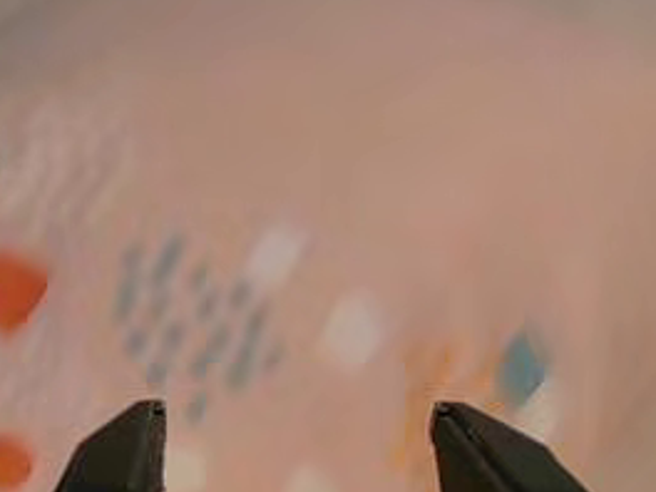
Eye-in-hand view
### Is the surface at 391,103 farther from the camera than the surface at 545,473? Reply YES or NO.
YES

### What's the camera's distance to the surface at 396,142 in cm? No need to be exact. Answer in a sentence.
It's roughly 36 centimetres from the lens.

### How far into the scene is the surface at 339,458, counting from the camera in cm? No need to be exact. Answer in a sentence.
It's 29 centimetres away.

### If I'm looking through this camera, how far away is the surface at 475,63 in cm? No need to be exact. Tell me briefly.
Somewhere near 41 centimetres.

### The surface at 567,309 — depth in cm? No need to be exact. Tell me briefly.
Around 37 centimetres.

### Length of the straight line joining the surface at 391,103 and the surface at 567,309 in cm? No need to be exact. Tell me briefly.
Approximately 10 centimetres.

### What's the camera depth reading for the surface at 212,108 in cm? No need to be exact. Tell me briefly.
38 centimetres or so.

